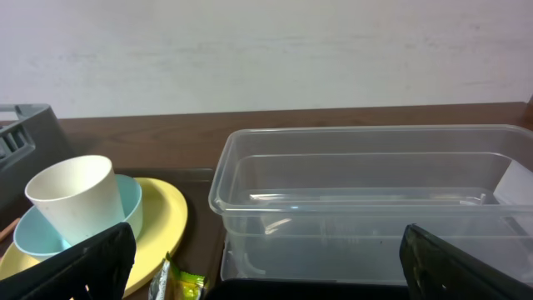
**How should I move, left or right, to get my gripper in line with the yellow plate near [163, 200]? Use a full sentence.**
To center on the yellow plate, the arm must translate left.

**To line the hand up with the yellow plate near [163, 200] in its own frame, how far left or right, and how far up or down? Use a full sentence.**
The alignment correction needed for the yellow plate near [163, 200] in the end effector's frame is 5.2 inches left and 5.3 inches down.

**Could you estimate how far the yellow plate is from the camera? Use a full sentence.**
The yellow plate appears at a camera distance of 13.8 inches.

